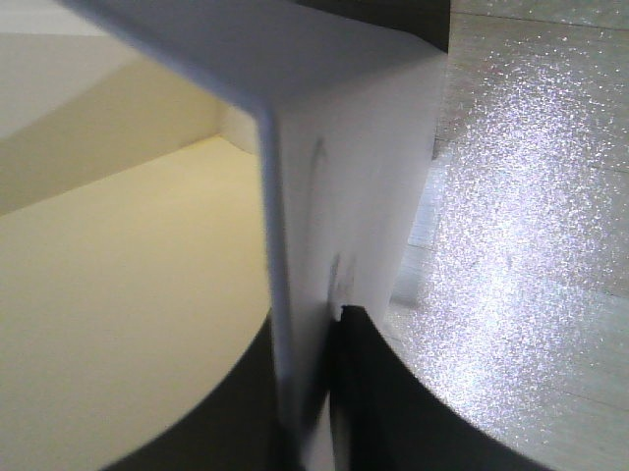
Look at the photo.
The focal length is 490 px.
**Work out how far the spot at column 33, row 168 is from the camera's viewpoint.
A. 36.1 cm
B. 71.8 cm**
A

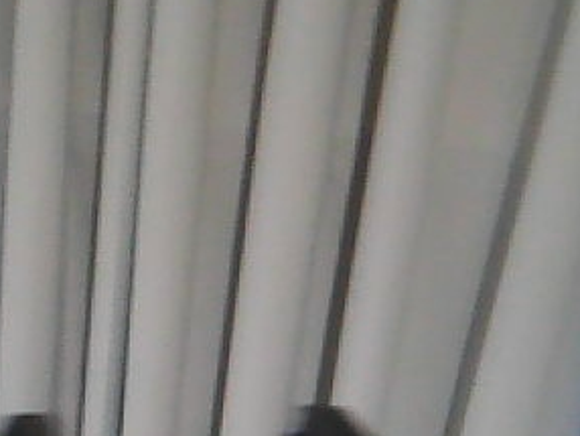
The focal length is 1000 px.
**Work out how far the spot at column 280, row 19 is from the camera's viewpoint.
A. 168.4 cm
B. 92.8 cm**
B

